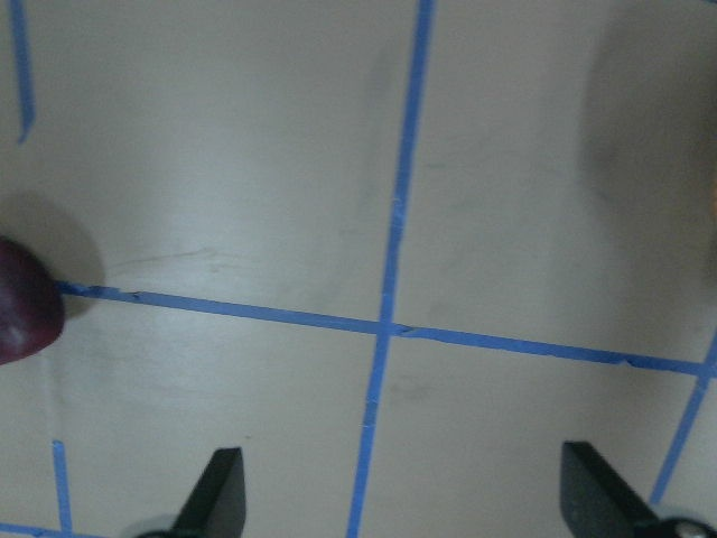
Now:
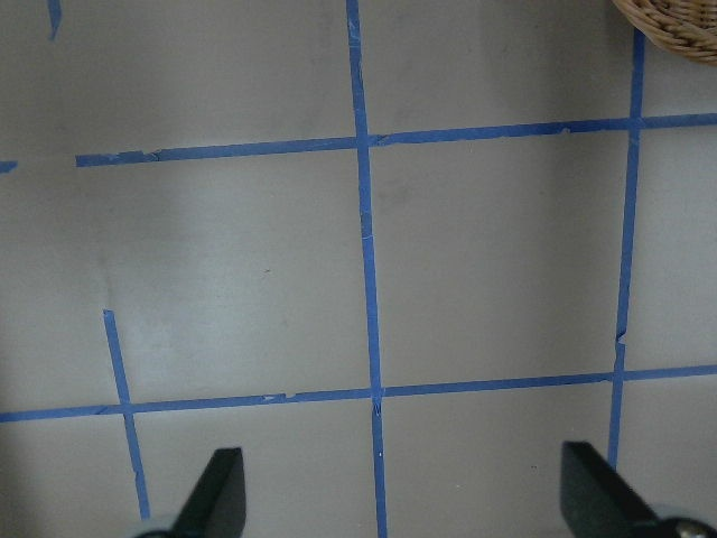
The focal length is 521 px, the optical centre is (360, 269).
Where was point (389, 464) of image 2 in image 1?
out of view
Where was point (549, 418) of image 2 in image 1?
out of view
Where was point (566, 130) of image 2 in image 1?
[625, 363]
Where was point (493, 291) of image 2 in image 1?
[497, 504]
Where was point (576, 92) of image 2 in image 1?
[650, 325]
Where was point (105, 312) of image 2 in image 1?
[55, 442]
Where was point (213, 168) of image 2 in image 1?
[201, 323]
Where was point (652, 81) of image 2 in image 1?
out of view
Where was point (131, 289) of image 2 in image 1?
[86, 426]
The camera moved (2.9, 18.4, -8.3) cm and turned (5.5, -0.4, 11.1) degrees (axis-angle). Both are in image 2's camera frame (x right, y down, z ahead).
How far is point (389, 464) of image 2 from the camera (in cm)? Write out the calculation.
Match in image 1: out of view, so can't triangulate
Depth ≈ 53.1 cm
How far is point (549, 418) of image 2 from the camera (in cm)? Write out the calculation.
Match in image 1: out of view, so can't triangulate
Depth ≈ 52.0 cm
